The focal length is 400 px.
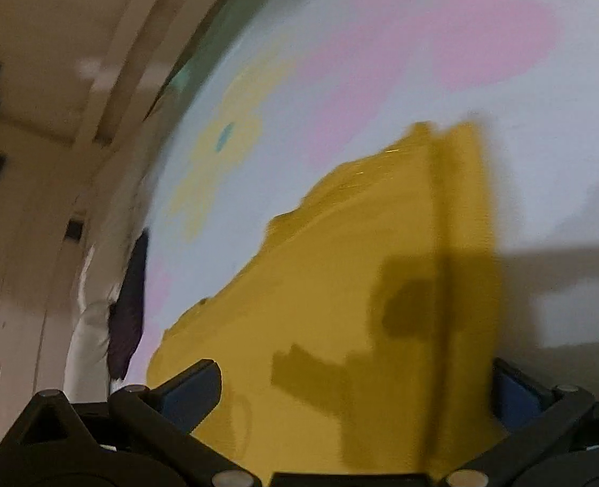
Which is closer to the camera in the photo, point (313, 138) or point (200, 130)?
point (313, 138)

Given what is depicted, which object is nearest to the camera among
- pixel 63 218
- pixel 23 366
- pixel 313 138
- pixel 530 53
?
pixel 530 53

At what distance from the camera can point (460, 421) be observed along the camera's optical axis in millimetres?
121

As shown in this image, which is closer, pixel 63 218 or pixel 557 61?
pixel 557 61

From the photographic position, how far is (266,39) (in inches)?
20.01

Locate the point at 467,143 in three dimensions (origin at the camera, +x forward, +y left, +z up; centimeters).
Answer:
(16.6, -7.5, 4.7)

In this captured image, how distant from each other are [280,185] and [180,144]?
0.51 meters

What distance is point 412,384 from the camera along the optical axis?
5.59 inches

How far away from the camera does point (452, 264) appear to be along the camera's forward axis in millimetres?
153

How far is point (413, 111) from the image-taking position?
0.21 meters

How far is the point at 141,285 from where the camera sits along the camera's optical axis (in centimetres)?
67.1

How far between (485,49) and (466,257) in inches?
4.46

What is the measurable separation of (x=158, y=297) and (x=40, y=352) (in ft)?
2.21

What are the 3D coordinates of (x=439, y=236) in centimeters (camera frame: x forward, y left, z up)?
(16.3, -5.9, 0.4)

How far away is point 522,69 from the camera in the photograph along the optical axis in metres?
0.15

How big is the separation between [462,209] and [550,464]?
124mm

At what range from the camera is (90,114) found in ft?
3.65

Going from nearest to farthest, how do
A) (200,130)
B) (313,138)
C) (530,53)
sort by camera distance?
(530,53) → (313,138) → (200,130)

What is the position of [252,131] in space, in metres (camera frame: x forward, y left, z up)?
(0.421, 0.053, 0.122)

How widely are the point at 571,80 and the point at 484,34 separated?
6.7 centimetres

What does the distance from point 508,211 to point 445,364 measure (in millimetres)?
65

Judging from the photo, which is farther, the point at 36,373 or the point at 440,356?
the point at 36,373

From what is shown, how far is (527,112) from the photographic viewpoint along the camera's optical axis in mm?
144
